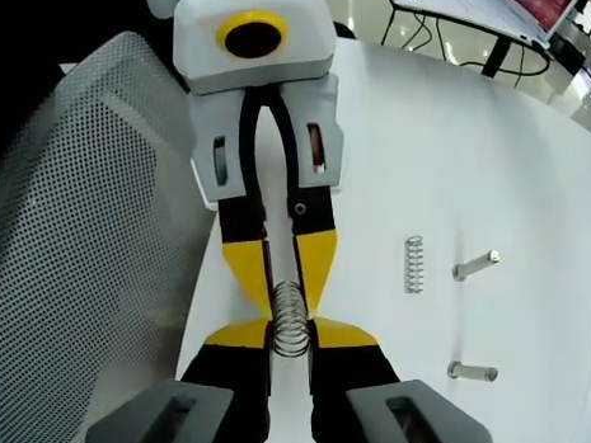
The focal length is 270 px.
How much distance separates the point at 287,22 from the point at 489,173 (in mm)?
319

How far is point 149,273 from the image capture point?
0.712 ft

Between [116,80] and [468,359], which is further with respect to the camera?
[468,359]

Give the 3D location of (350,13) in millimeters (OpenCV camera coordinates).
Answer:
(481, -1706, 1707)

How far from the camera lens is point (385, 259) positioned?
23.3 centimetres

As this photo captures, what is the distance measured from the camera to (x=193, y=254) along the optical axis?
0.894 ft

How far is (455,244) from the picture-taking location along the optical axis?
9.39 inches

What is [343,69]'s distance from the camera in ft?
1.121

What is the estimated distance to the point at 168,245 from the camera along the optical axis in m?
0.238

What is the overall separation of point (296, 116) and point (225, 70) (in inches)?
1.73

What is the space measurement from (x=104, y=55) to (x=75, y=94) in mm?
37

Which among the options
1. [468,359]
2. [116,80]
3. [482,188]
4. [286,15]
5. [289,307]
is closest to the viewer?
[286,15]

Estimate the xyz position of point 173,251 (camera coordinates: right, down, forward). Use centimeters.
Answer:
(-11.9, 3.1, 24.4)

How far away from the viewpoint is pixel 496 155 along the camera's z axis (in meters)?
0.288

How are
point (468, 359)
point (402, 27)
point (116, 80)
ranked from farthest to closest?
point (402, 27), point (468, 359), point (116, 80)

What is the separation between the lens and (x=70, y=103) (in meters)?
0.124

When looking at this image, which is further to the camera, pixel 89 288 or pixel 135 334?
pixel 135 334

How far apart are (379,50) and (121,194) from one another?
432 mm

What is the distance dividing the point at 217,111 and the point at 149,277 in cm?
16.9

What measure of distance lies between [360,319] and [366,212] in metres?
0.100

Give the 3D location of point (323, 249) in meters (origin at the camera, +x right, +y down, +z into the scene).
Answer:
(0.014, 0.014, 0.135)

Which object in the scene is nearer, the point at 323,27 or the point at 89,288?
the point at 323,27

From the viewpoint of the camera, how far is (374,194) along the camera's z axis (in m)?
0.259
